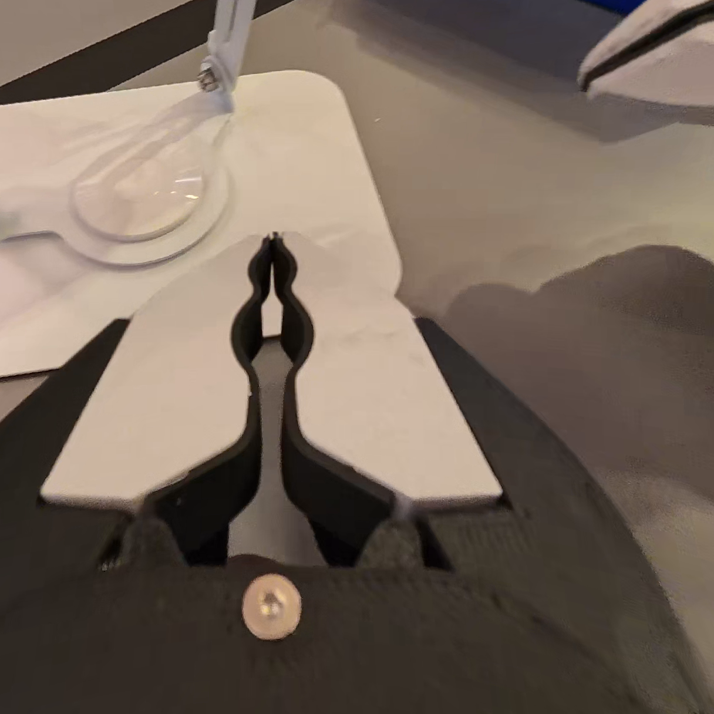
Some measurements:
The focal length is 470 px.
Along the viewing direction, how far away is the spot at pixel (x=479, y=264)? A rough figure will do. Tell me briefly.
Depth: 22 centimeters.
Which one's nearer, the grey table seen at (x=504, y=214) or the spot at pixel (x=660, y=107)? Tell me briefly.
The spot at pixel (x=660, y=107).
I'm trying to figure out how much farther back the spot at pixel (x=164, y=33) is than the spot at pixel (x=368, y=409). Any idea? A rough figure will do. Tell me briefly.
Approximately 18 centimeters.
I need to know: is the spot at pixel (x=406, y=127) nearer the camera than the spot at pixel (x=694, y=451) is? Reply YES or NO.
NO.
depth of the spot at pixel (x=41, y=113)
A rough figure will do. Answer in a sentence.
The depth is 22 centimeters.
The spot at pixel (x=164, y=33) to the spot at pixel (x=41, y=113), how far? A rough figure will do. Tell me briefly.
Best guess: 10 centimeters.
